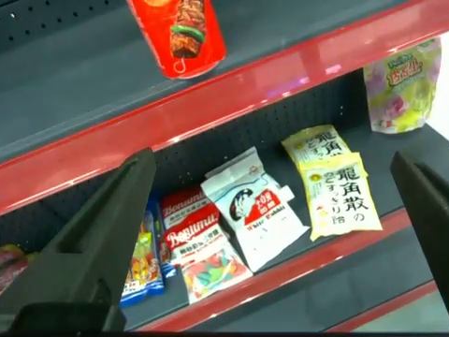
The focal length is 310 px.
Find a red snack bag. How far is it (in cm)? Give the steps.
Position in the image: (179, 23)
Endpoints: (149, 43), (215, 18)
Span in pixels = sqrt((215 - 149)**2 + (43 - 18)**2) = 71 px
Physical span ~ 6.0 cm
Distance from the camera = focal length * physical span / span in pixels = 310 * 6.0 / 71 = 26.2 cm
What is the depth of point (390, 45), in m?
0.30
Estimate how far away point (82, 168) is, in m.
0.27
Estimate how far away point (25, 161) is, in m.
0.26
